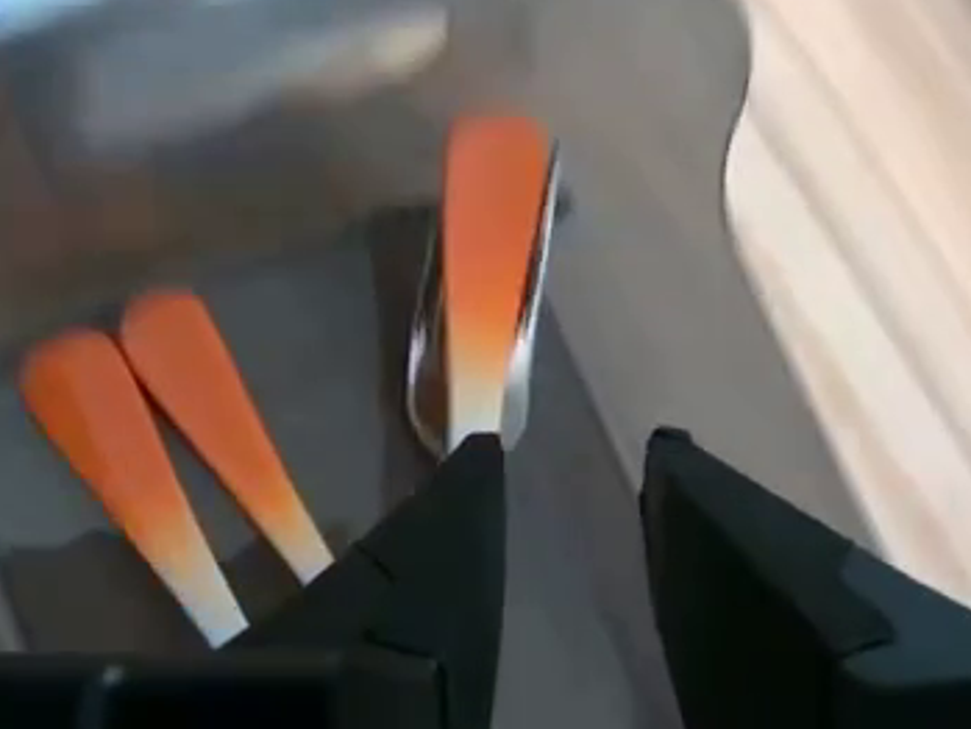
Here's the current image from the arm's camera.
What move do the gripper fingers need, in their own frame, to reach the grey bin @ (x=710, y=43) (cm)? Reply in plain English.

4.9 cm right, 3.7 cm up and 16.6 cm forward to reach the grey bin @ (x=710, y=43).

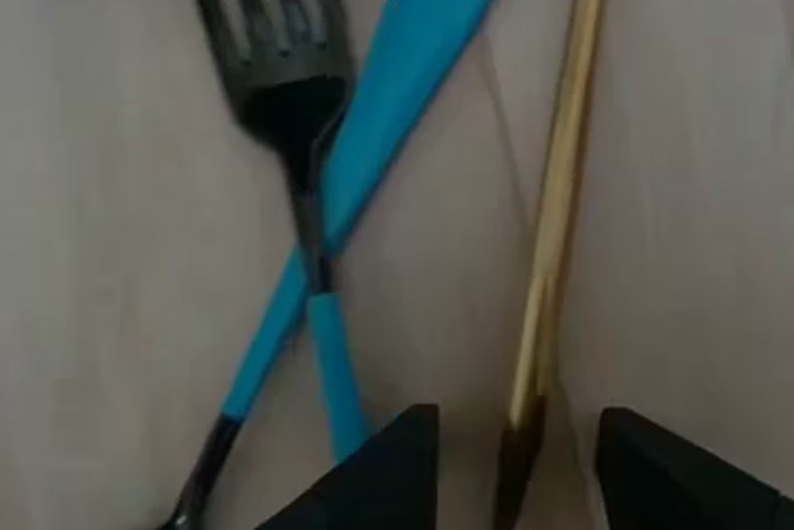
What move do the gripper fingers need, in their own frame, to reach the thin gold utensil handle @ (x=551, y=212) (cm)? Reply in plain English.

0.3 cm right, 3.5 cm up and 1.1 cm forward to reach the thin gold utensil handle @ (x=551, y=212).

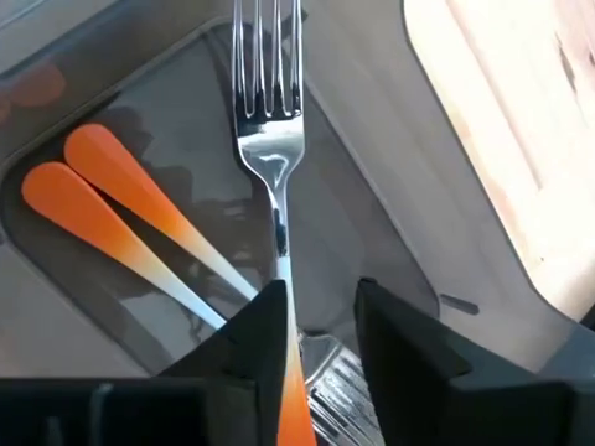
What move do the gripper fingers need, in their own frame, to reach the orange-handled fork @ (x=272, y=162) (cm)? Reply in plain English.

1.6 cm left, 2.3 cm up and 5.9 cm forward to reach the orange-handled fork @ (x=272, y=162).

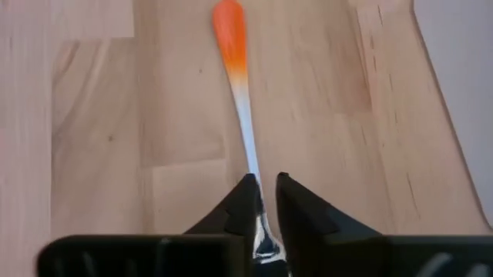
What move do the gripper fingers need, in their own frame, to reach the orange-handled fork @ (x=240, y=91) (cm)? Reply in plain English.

1.3 cm left, 3.0 cm up and 5.1 cm forward to reach the orange-handled fork @ (x=240, y=91).

